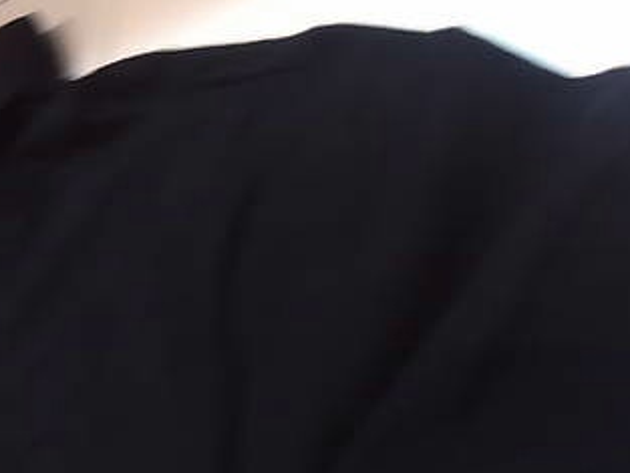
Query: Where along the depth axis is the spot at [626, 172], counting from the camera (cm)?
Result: 19.0 cm.
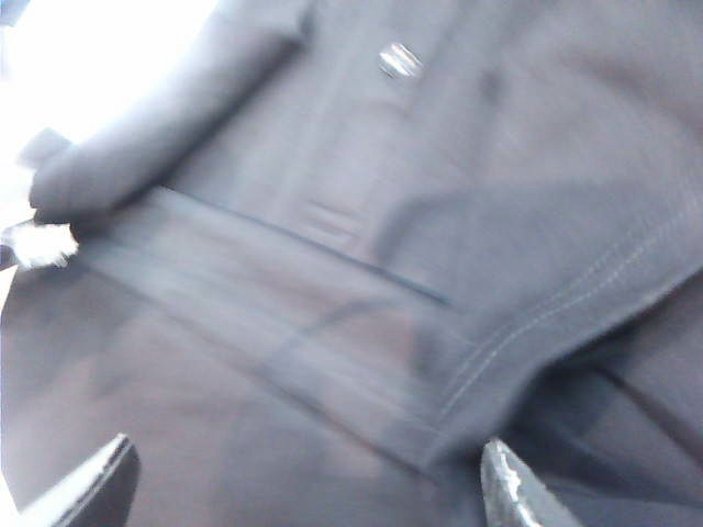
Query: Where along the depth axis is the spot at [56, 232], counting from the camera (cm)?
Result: 25.6 cm.
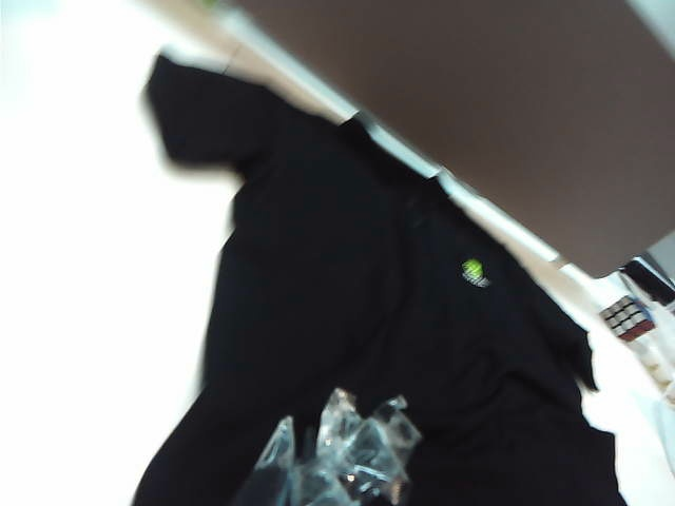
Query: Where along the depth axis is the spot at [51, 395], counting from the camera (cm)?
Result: 22.1 cm.
